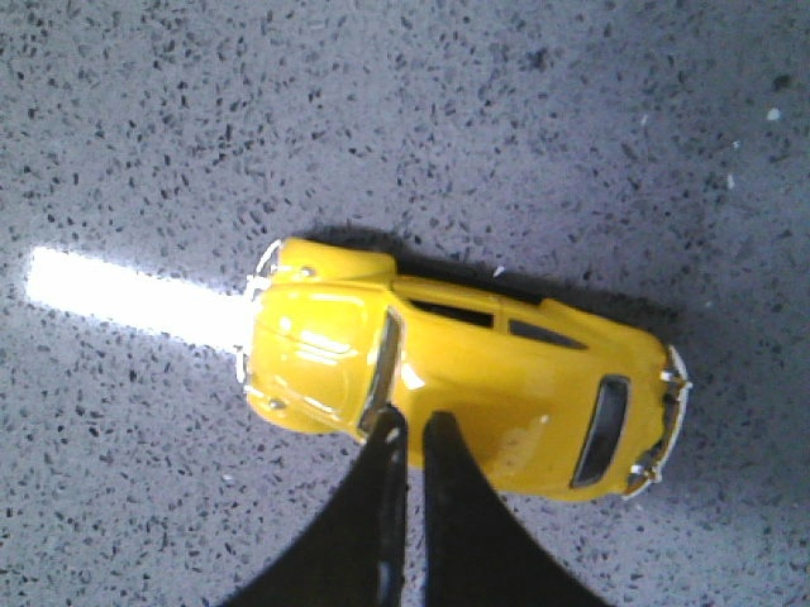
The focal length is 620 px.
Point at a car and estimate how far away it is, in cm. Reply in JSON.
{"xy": [566, 397], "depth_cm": 13.7}
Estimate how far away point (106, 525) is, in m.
0.19
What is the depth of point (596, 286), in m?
0.17
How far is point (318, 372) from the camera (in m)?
0.15
